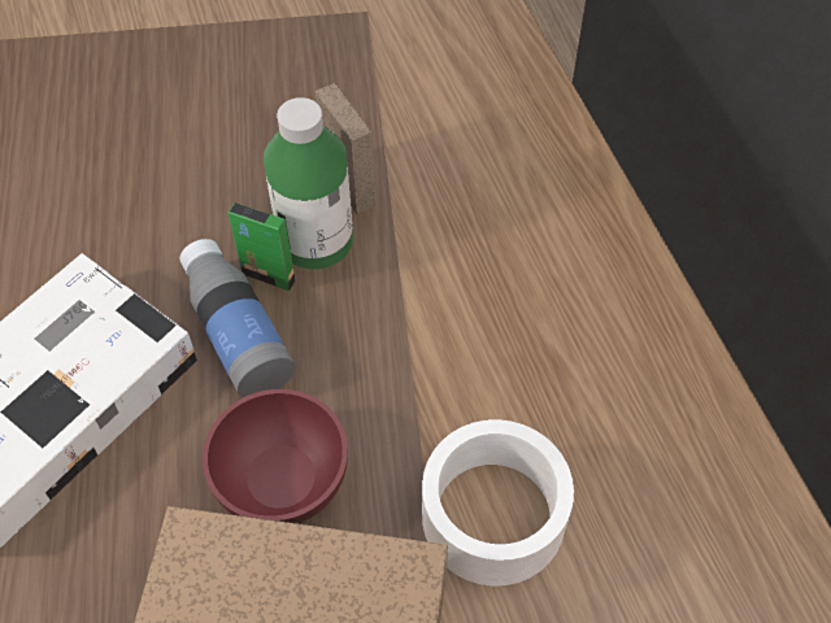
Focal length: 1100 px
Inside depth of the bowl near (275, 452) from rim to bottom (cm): 4 cm
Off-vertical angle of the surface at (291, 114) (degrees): 90 deg
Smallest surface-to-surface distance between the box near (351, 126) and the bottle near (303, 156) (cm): 1 cm
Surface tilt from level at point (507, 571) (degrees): 90 deg
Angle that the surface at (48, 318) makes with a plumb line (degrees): 90 deg
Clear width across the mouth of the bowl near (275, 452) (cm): 9 cm
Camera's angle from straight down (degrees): 33 deg
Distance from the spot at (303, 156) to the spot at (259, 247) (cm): 8 cm
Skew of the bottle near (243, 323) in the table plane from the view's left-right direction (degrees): 61 deg
